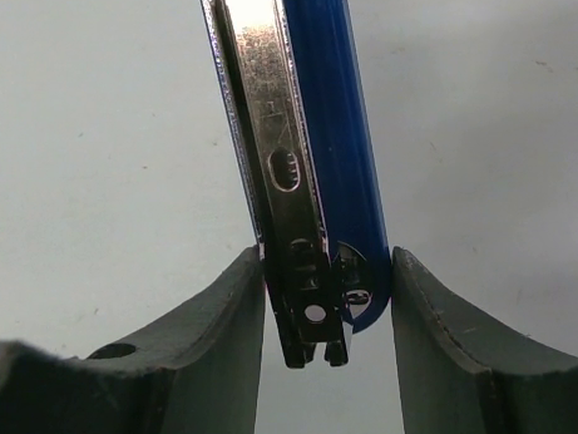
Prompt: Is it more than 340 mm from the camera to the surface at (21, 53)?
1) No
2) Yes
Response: 1

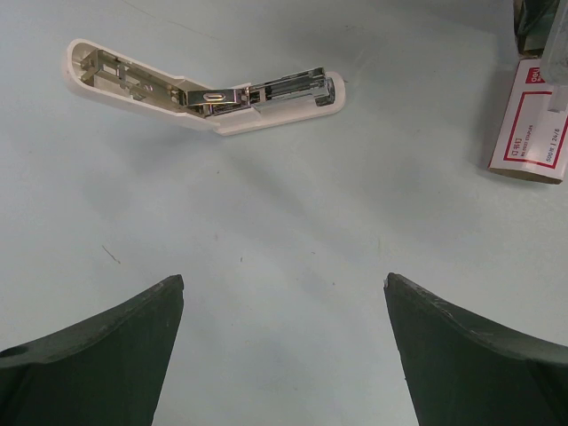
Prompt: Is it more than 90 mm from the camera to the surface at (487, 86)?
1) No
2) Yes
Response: 2

